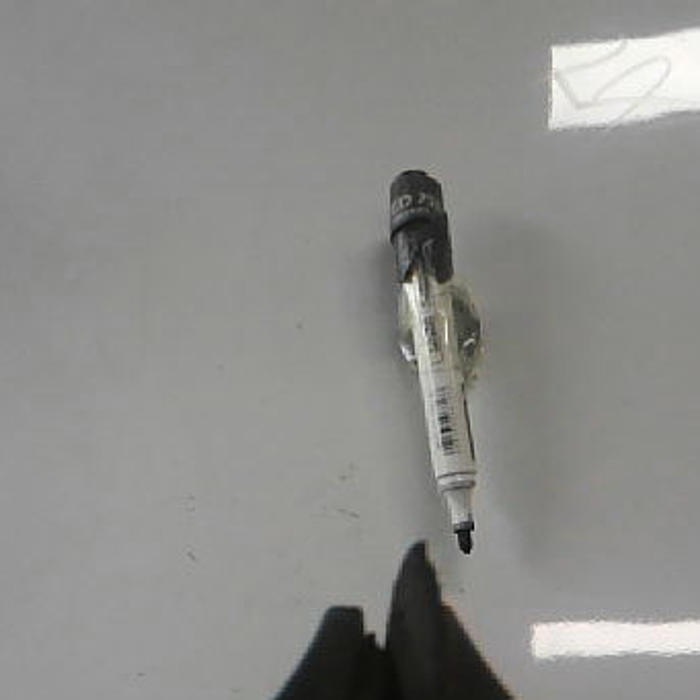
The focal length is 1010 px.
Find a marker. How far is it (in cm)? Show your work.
Location: (438, 370)
Endpoints: (417, 171), (471, 551)
Size in the image = sqrt((471 - 417)^2 + (551 - 171)^2) = 384 px
Real size: about 13.6 cm
Depth = focal length * real size / size in the image = 1010 * 13.6 / 384 = 35.8 cm
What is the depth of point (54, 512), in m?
0.368
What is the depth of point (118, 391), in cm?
37.7
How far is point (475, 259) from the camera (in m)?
0.379
